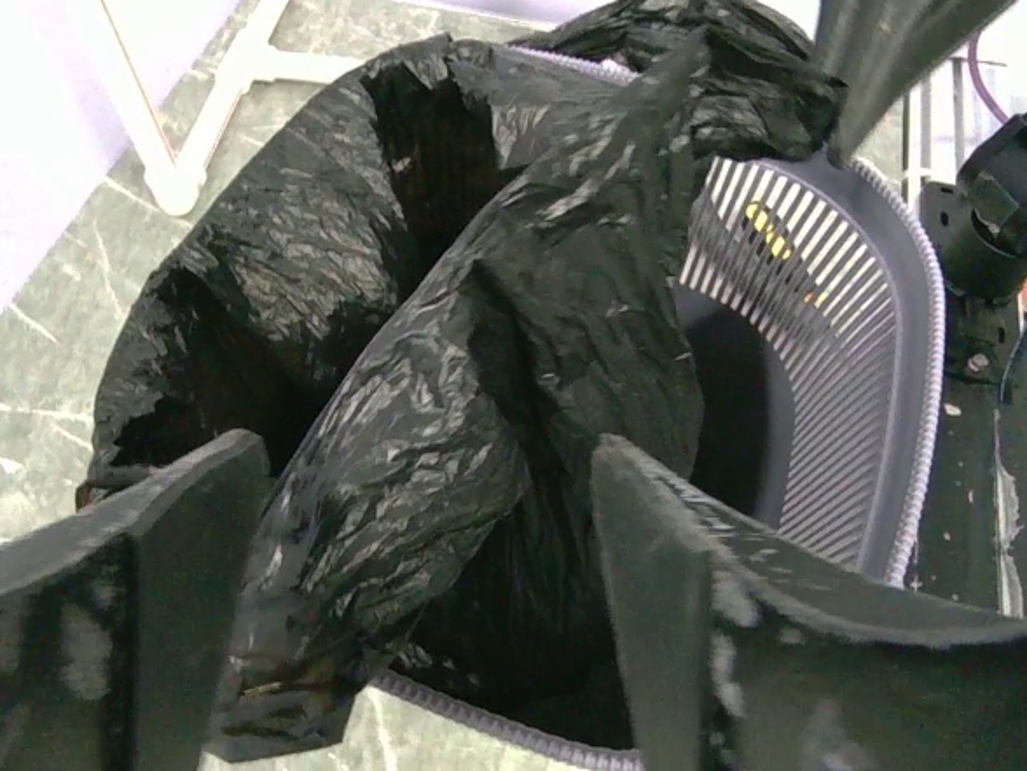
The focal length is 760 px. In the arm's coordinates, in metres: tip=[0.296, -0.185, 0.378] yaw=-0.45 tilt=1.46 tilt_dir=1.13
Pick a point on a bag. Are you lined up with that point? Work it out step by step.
Bag: pixel (423, 567)
Going straight down, the gripper lands at: (430, 472)
Error right in the picture: about -0.002 m
Error up in the picture: about -0.017 m
Picture right, in the arm's axes = (cos(yaw), sin(yaw)) = (cos(-0.45), sin(-0.45)) = (0.900, -0.435)
Picture up, in the arm's axes = (-sin(yaw), cos(yaw)) = (0.435, 0.900)
Move = error right * picture right + error up * picture up = -0.002 * (0.900, -0.435) + (-0.017) * (0.435, 0.900) = (-0.009, -0.014) m
Target = tip + move = (0.296, -0.185) + (-0.009, -0.014) = (0.287, -0.199) m
Distance to move = sqrt((-0.009)^2 + (-0.014)^2) = 0.017 m
Lined up (within 0.02 m)? 0.017 < 0.02, so yes
